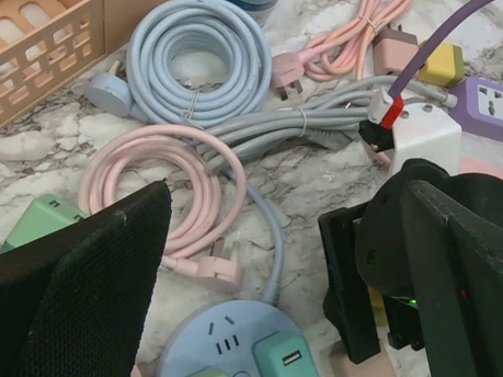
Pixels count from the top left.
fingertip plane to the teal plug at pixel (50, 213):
7.2 centimetres.
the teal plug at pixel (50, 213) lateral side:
Left.
